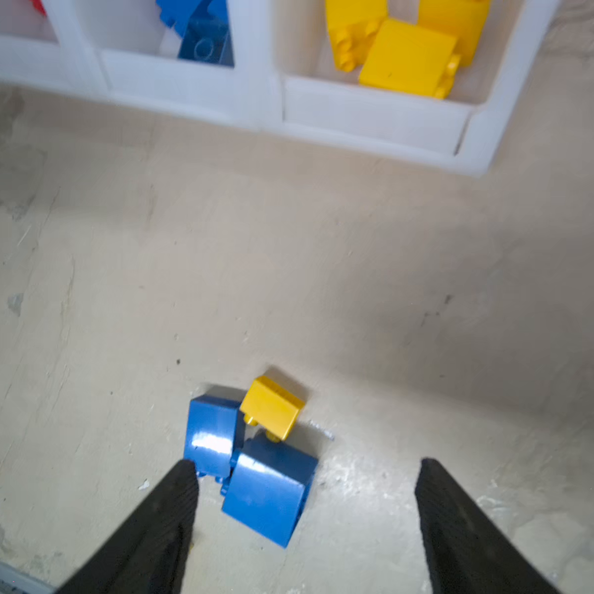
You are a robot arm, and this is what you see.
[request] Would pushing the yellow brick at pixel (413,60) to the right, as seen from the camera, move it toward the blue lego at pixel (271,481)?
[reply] no
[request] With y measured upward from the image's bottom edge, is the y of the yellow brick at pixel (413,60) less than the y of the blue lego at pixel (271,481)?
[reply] no
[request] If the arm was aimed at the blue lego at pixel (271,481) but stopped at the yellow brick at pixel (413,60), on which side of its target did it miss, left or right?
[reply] right
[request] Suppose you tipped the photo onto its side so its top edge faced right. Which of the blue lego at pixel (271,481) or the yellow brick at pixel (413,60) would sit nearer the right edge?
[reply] the yellow brick
